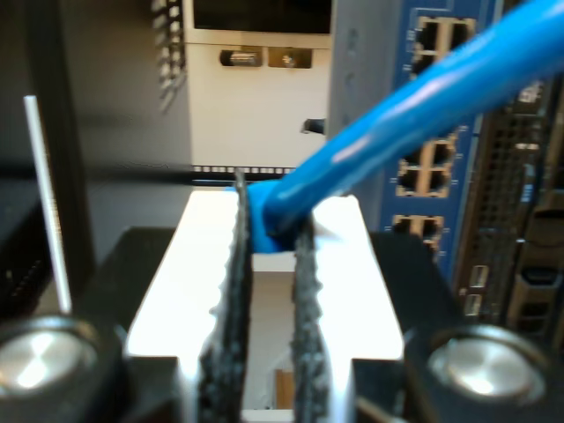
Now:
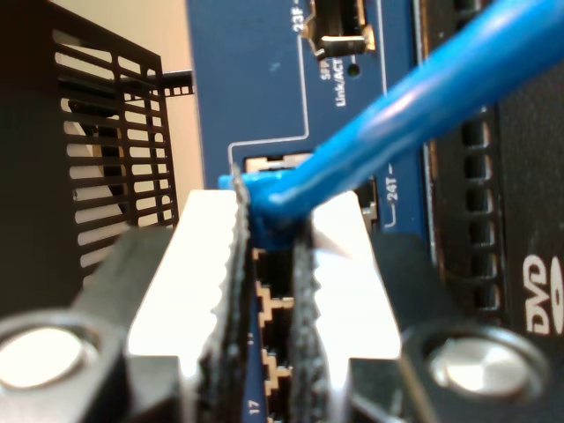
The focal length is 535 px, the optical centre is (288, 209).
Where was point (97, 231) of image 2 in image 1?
[162, 31]
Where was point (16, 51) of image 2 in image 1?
out of view
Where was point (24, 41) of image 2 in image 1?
out of view
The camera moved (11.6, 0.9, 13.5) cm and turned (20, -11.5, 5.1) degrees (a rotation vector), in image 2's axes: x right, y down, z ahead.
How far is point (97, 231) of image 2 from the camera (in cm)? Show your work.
Match in image 1: (162, 31)
Lens distortion: small
Without the rotation = (162, 31) rotated by (-20, 11.5, -5.1) degrees = (270, 233)
Disparity in x = 270 - 97 = 173 px
Pixels from centre = 270 - 288 = -18 px
Depth = (focal length * move right - pixels from centre * move ahead) / disparity = (535 * 11.6 - (-18) * 13.5) / 173 = (6206 - (-243)) / 173 = 6449 / 173 = 37.3 cm
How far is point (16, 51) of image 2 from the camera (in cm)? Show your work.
Match in image 1: out of view, so can't triangulate
Depth by eye: about 30.8 cm
